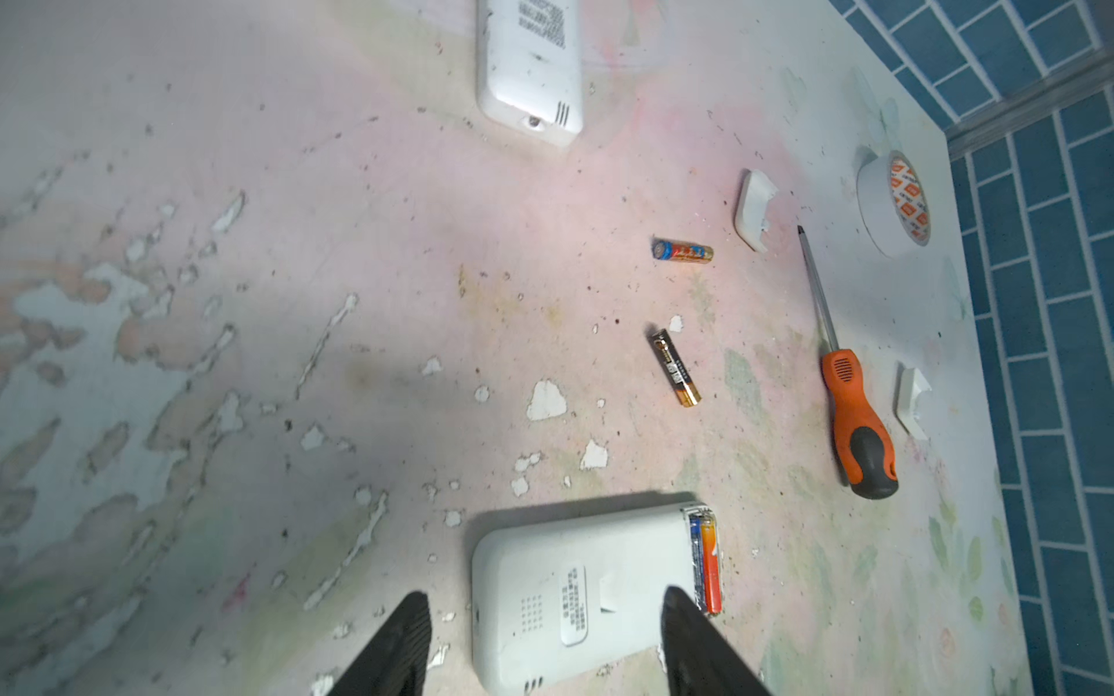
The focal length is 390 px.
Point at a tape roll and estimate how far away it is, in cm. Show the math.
Location: (891, 194)
Opposite edges: (875, 159), (911, 250)
Size in pixels = √((911 − 875)² + (250 − 159)²) = 98 px
Real size ≈ 9.0 cm
Distance = focal length × real size / size in pixels = 390 × 9.0 / 98 = 35.8 cm
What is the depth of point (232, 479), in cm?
12.4
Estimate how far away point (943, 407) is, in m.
0.415
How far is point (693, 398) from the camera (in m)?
0.219
